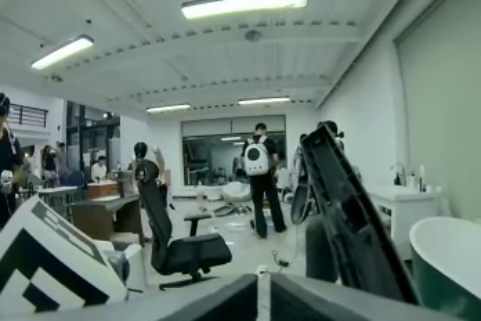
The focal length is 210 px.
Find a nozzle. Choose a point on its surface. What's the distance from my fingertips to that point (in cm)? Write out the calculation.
Where the fingertips would meet: pixel (249, 267), depth ≈ 10.7 cm
Nozzle: pixel (354, 217), depth ≈ 18.1 cm
Ahead = object depth - fingertip depth = 18.1 - 10.7 = 7.4 cm
Right of the fingertips ≈ 9.2 cm
Down from the fingertips ≈ -0.8 cm
Total distance = √(ahead² + right² + down²) = √(7.4² + 9.2² + (-0.8)²) = 11.8 cm
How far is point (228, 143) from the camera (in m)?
4.719
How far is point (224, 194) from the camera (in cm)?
528.3
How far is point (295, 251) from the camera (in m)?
2.391
